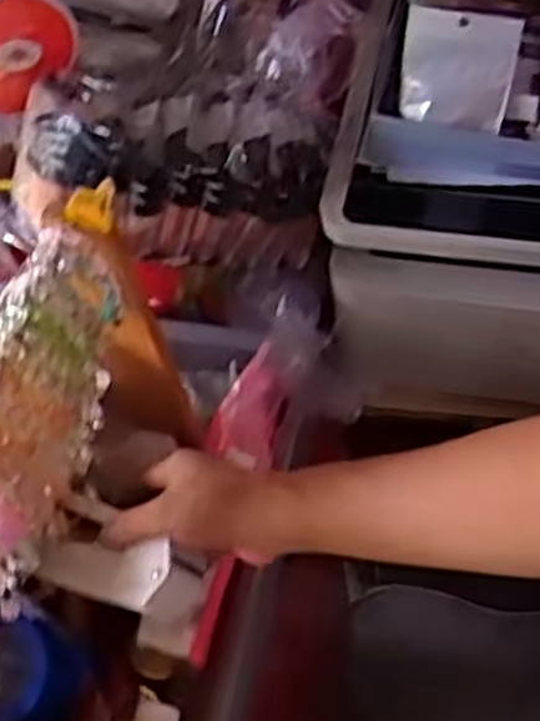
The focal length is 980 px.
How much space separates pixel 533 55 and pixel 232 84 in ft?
0.840

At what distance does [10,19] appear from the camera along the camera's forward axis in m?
0.751

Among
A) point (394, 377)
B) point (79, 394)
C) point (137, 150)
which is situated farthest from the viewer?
point (394, 377)

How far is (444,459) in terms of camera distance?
0.534m

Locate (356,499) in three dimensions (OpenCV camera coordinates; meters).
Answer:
(0.049, 0.079, 0.550)

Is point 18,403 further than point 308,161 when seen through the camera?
No

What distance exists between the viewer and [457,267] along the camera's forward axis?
0.877 m

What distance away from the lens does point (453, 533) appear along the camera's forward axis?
1.756 ft

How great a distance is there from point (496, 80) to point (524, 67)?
6.3 cm

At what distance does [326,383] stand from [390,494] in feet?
1.429

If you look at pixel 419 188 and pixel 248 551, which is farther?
pixel 419 188

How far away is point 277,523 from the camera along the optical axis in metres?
0.567

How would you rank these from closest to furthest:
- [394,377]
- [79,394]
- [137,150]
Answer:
[79,394] < [137,150] < [394,377]

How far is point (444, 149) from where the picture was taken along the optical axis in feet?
2.731

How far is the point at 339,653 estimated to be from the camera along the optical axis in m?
1.316

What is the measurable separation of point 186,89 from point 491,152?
25.8 cm

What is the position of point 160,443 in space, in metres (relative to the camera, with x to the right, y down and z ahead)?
(-0.080, 0.061, 0.721)

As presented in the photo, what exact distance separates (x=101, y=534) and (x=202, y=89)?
1.238ft

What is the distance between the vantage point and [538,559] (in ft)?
1.703

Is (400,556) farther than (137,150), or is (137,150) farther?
(137,150)

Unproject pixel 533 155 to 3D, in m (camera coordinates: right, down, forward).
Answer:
(0.218, -0.169, 0.812)

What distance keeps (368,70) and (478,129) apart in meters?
0.104

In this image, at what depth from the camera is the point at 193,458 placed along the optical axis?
612 mm
